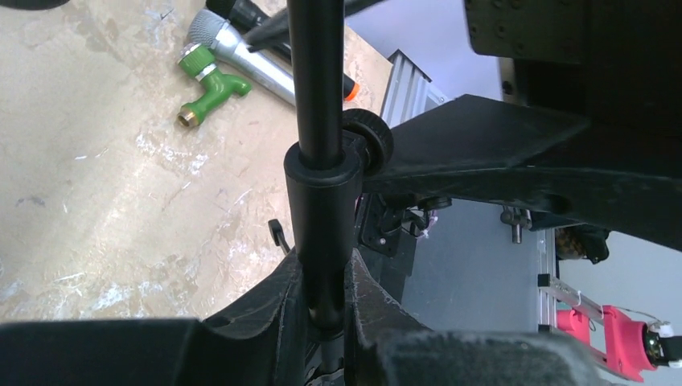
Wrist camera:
Give the depth of pixel (637,92) relative to the camera. In inches, please. Number only. 3.5
What's the depth to pixel (595,136)? In inches, please. Number only. 3.5
Which one is closer up, pixel (639,340) or pixel (255,200)? pixel (255,200)
